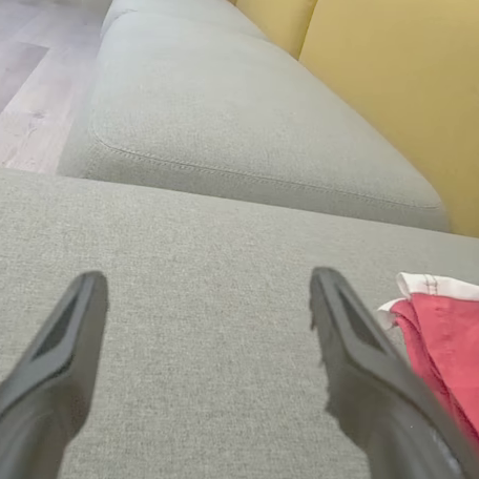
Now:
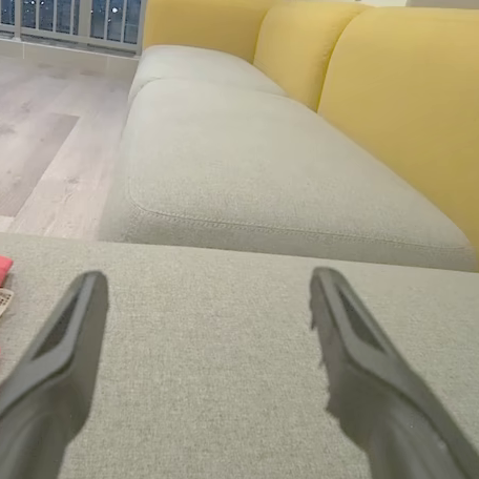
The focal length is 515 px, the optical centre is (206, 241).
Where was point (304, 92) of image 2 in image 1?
[286, 38]
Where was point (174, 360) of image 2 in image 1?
[123, 307]
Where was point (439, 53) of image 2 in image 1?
[430, 3]
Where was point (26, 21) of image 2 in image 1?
out of view
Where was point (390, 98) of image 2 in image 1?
[374, 49]
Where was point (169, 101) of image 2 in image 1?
[144, 34]
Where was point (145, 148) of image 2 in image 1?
[113, 81]
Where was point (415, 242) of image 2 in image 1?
[388, 198]
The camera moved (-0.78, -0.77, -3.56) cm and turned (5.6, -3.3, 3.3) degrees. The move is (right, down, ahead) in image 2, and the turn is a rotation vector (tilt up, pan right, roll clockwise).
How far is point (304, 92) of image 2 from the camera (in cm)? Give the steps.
Match in image 1: (286, 38)
Lens distortion: small
Without the rotation = (286, 38) rotated by (-5.6, 3.3, -3.3) degrees = (303, 88)
Parallax in y = 88 − 92 = -4 px, too small to triangulate
Estimated depth ≈ 184.0 cm
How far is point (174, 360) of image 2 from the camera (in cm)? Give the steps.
Match in image 1: (123, 307)
Lens distortion: small
Without the rotation = (123, 307) rotated by (-5.6, 3.3, -3.3) degrees = (157, 362)
Parallax in x = 157 − 174 = -17 px
Pixels from centre = 157 − 206 = -49 px
Depth = (focal length × move right − pixels from centre × move ahead) ÷ parallax = (515 × (-0.78) − (-49) × (-3.56)) ÷ (-17) = (-401.7 − 174.44) ÷ (-17) = -576.14 ÷ (-17) = 33.9 cm
